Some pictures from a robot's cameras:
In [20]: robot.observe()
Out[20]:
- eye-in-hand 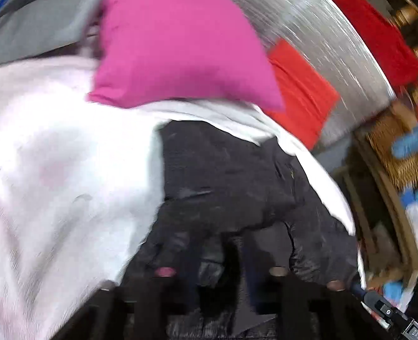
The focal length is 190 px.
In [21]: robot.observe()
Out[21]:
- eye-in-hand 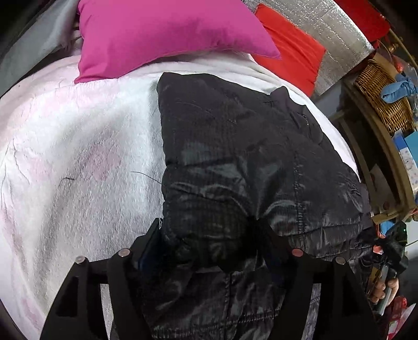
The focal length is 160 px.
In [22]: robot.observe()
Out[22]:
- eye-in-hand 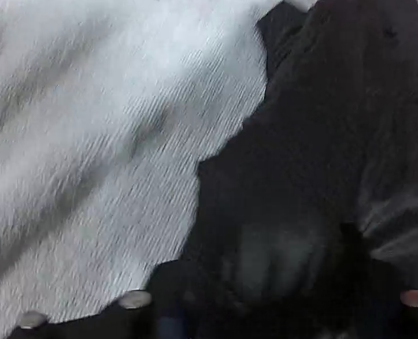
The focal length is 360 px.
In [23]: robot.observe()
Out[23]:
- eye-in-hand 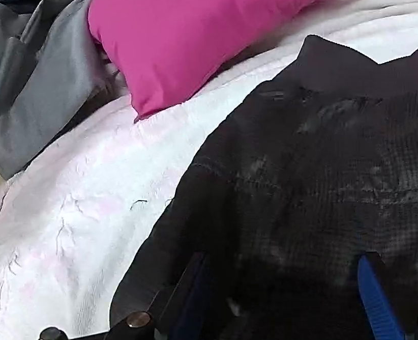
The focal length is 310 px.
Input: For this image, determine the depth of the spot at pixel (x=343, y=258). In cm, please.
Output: 11.1 centimeters
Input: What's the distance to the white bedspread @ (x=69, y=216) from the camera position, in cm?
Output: 30.9 centimeters
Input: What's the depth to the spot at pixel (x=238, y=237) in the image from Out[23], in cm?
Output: 13.9 centimeters
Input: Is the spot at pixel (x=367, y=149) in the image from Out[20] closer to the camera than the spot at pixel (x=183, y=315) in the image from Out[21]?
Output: no
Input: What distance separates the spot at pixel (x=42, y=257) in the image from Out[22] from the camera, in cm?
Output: 11.6 centimeters
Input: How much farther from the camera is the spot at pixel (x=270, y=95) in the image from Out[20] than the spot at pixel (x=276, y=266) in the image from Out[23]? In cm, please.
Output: 25.2 centimeters
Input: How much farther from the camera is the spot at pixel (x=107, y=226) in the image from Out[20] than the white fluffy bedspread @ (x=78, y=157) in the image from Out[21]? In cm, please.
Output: 5.4 centimeters
